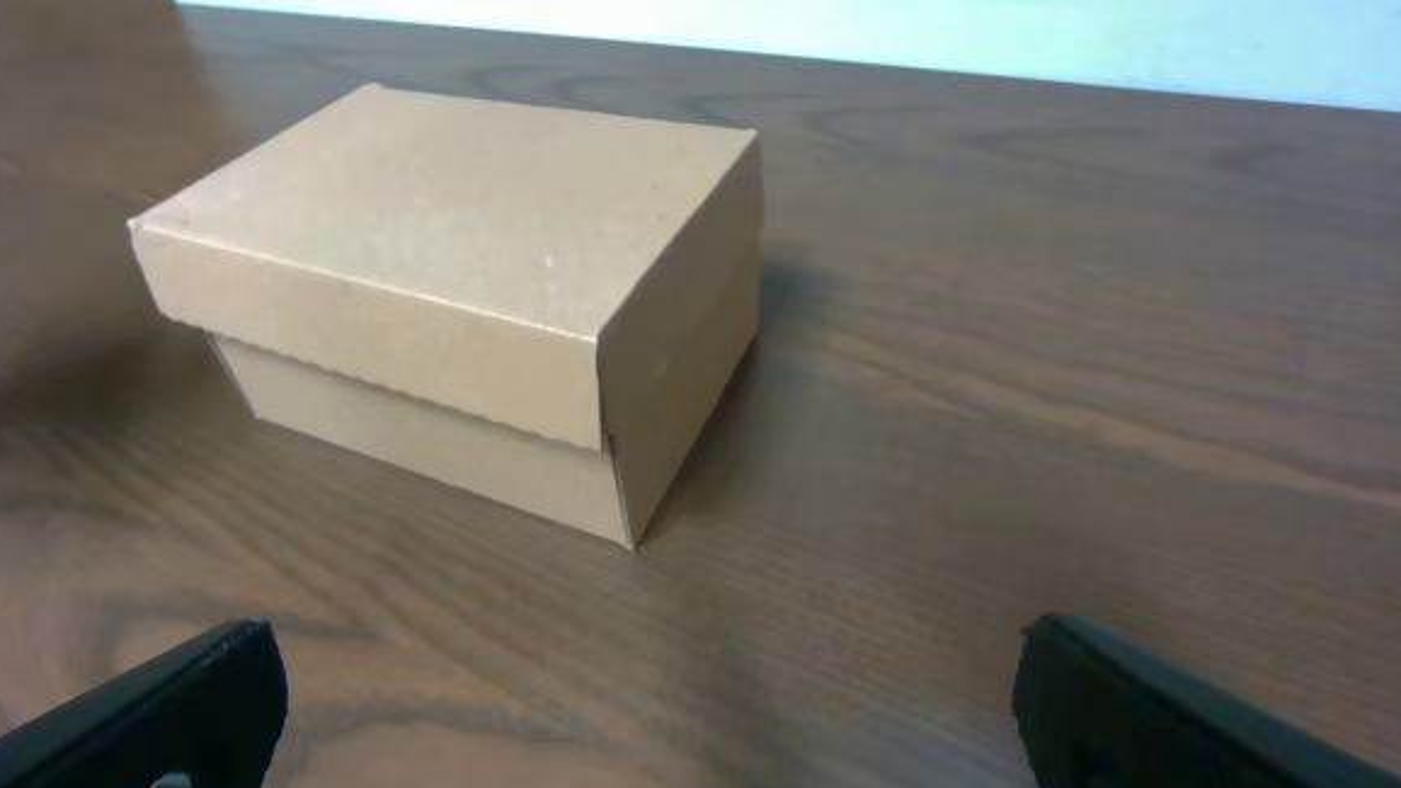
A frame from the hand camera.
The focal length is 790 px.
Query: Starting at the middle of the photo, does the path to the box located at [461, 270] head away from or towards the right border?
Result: Away from.
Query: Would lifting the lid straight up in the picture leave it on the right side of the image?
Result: No.
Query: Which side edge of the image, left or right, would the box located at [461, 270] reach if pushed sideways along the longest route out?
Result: Right.
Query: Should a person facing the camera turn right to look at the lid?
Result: Yes.
